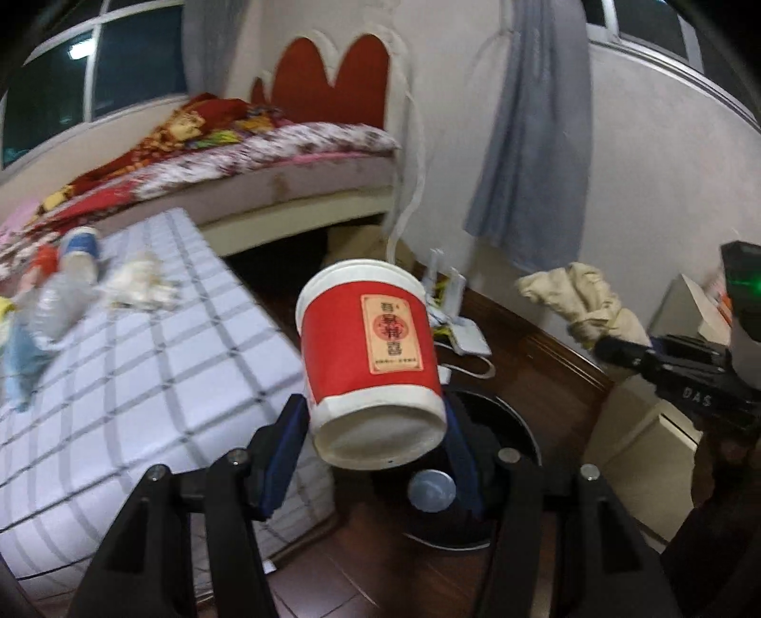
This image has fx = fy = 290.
Measured along its longest side, the red paper cup at x=374, y=389 is about 3.6 inches.
Side to side, the width of the red paper cup at x=374, y=389 is about 1.9 inches.
The round black bin at x=453, y=528 is at a depth of 16.2 inches.
The Euclidean distance from the red paper cup at x=374, y=389 to the round black bin at x=453, y=528 measures 19.4 inches.
